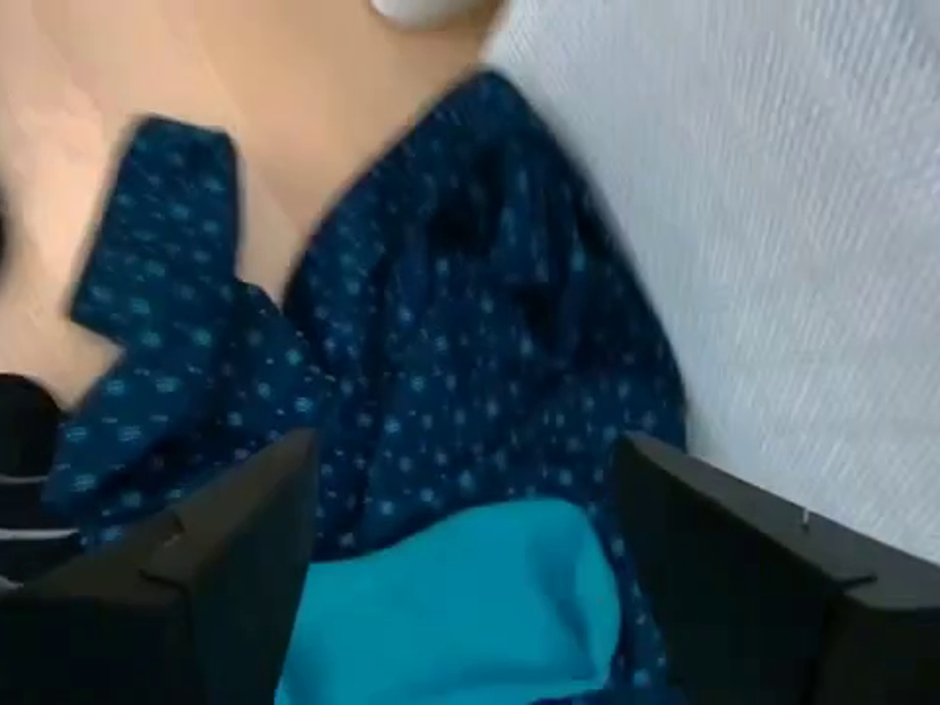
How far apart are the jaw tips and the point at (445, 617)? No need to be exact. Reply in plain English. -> About 147 mm.
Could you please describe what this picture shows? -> A crumpled piece of dark blue fabric with a bright teal section lies between two dark gripper fingers, next to a white textured cloth on a light tan surface.
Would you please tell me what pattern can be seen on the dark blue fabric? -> It has a pattern of small, lighter blue dot-like spots.
